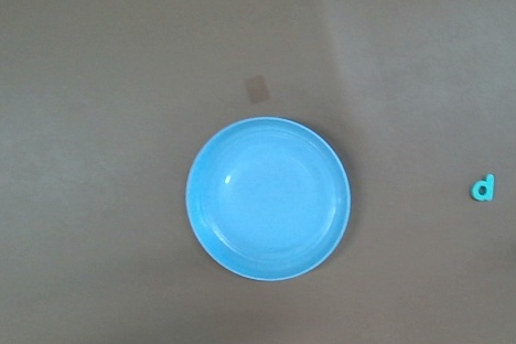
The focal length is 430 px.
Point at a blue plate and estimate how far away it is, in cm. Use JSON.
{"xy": [267, 195], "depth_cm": 52.9}
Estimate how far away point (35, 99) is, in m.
0.521
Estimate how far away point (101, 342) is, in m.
0.577
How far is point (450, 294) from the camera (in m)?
0.553
